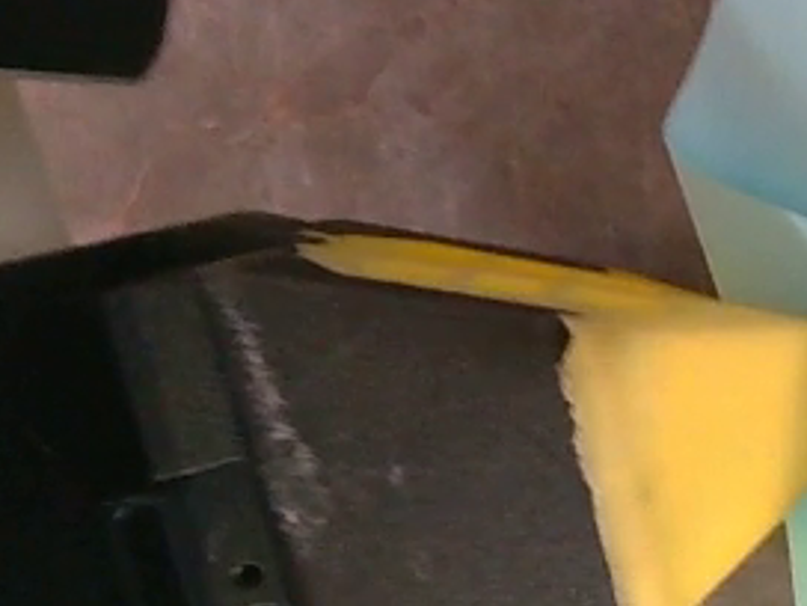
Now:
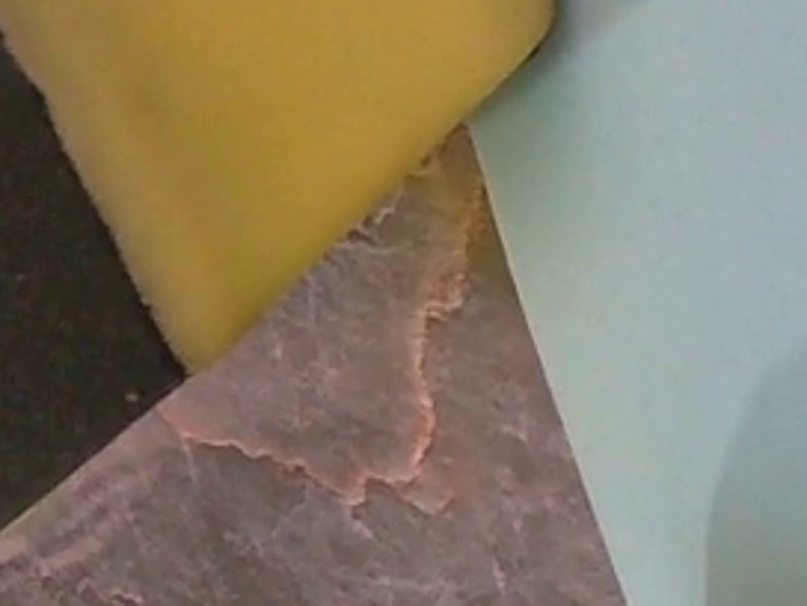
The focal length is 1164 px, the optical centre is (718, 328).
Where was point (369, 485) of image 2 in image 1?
out of view
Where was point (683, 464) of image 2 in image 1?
out of view
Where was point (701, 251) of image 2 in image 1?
out of view
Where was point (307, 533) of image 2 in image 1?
out of view
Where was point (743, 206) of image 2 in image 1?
out of view
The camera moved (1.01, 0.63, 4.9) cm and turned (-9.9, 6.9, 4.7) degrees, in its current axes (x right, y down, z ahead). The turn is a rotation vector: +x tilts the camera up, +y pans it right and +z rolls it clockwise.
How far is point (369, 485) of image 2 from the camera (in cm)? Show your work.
Match in image 1: out of view, so can't triangulate
Depth ~ 13.1 cm
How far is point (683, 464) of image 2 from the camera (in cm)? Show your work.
Match in image 1: out of view, so can't triangulate
Depth ~ 9.4 cm
